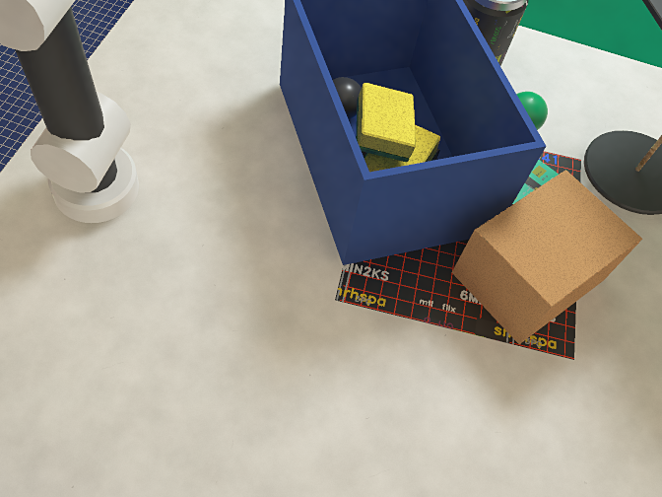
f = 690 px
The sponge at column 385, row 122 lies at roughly 81cm from the camera.
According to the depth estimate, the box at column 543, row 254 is 75cm from the camera.
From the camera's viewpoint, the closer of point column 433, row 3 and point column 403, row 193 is point column 403, row 193.
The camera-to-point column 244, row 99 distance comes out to 95cm.
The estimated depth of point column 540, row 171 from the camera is 94cm.
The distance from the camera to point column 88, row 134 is 73cm.
